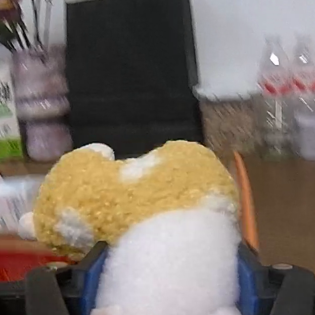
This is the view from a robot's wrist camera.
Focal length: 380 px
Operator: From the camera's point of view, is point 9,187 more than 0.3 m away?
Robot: yes
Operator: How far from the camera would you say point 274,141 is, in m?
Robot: The estimated depth of point 274,141 from the camera is 0.654 m.
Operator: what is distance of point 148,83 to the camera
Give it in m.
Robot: The distance between the lens and point 148,83 is 0.700 m.
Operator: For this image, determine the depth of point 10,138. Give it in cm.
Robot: Point 10,138 is at a depth of 82.6 cm.
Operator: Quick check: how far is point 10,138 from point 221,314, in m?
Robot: A string stretched from point 10,138 to point 221,314 would measure 0.814 m.
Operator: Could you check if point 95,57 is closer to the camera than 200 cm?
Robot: yes
